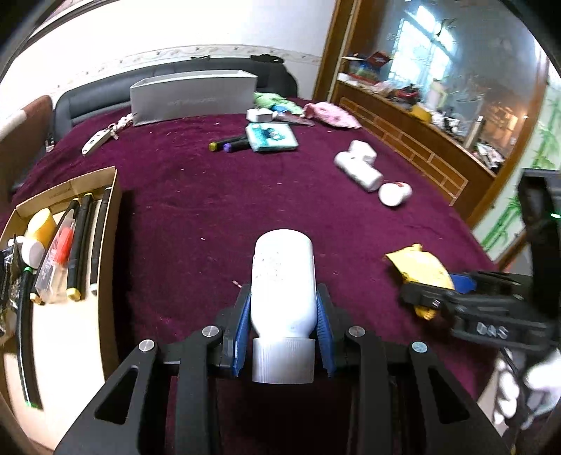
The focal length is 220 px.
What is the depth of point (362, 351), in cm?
6.4
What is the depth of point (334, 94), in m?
1.226
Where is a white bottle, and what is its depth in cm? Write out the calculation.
Pixel: (283, 275)
Edge pixels: (250, 306), (316, 306)
Size in the image = 316 - 250 = 66 px
True size ~ 3.0 cm
Distance from the camera = focal length * true size / size in the image = 220 * 3.0 / 66 = 10.0 cm
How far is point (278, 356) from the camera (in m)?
0.080
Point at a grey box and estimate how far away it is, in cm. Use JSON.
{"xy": [168, 97], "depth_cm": 33.2}
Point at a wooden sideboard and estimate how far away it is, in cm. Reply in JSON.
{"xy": [431, 147], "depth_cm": 72.5}
